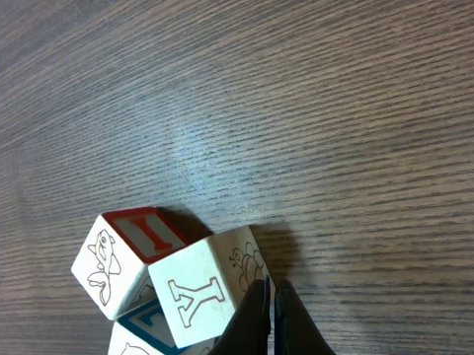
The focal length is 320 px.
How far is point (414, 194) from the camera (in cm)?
10.5
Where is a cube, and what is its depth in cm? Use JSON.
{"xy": [202, 277], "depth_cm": 10.3}
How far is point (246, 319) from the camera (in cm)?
6.8
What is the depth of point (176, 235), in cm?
13.9
